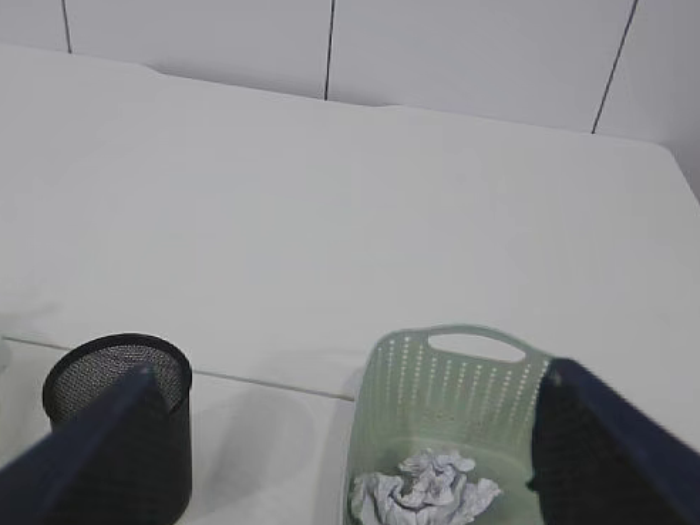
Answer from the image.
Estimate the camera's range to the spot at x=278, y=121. Around 37.9 inches
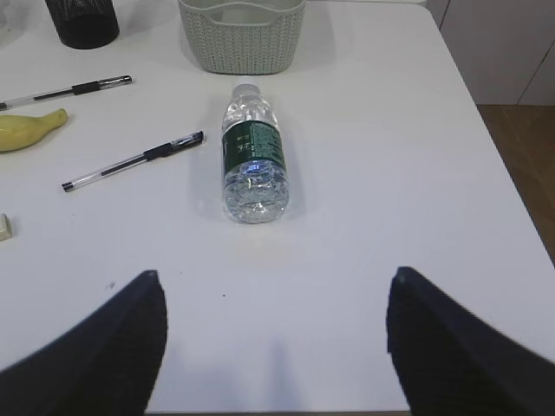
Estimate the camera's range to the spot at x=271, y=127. Around 16.2 inches
